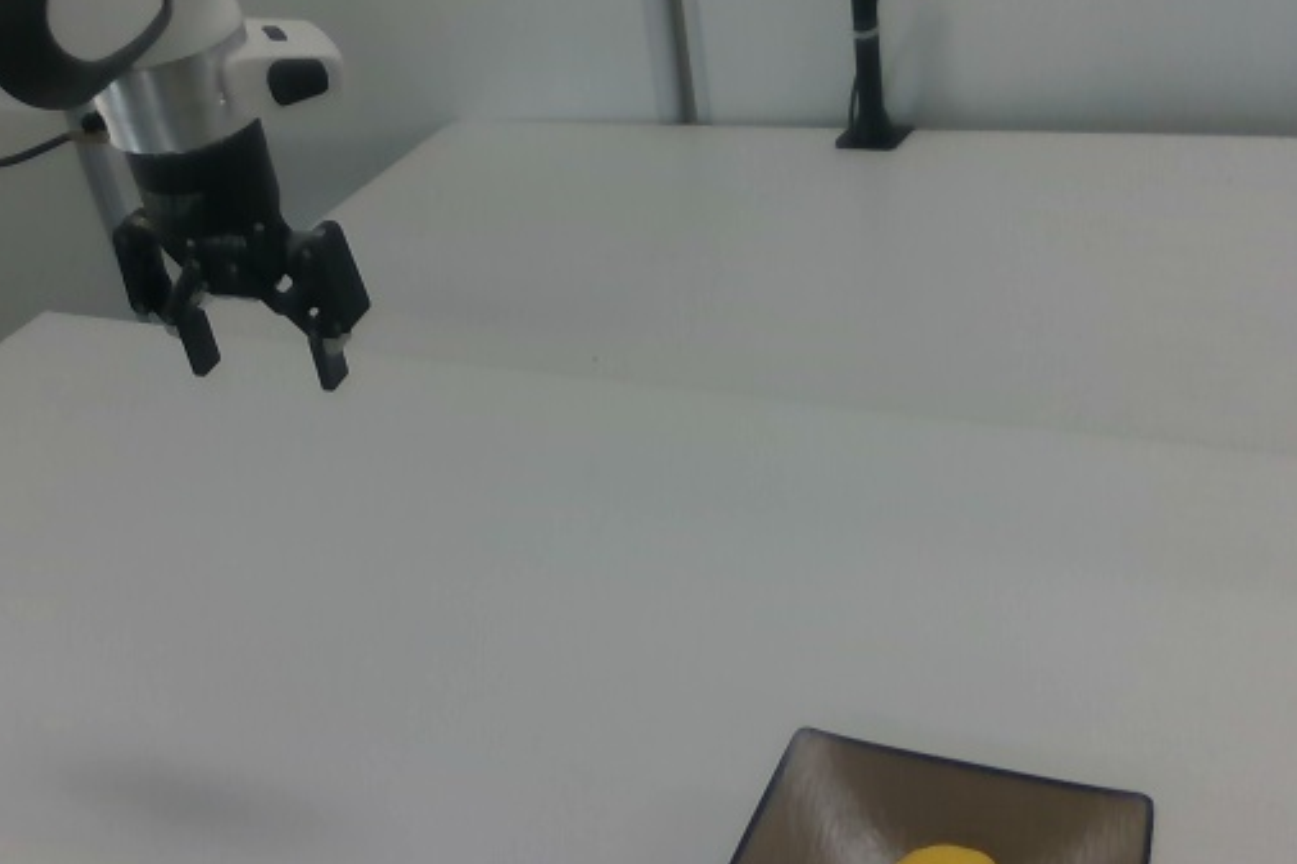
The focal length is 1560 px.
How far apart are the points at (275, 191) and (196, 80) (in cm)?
9.0
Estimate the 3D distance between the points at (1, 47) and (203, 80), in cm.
12.9
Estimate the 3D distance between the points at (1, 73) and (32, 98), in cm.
2.0
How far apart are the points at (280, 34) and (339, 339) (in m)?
0.176
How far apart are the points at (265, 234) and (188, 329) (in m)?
0.106
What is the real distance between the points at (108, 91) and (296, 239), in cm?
12.7
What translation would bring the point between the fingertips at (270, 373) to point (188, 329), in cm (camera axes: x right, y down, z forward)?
-4.8, -2.6, -0.8
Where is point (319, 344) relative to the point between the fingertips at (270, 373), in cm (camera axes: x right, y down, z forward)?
3.6, -1.4, -4.5
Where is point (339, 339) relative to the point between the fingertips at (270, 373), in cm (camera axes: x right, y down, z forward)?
4.7, -1.8, -3.7
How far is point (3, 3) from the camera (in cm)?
68.0
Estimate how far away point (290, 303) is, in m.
0.885
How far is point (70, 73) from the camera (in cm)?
70.8
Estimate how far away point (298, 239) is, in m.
0.865
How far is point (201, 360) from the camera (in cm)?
95.5
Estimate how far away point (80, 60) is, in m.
0.708
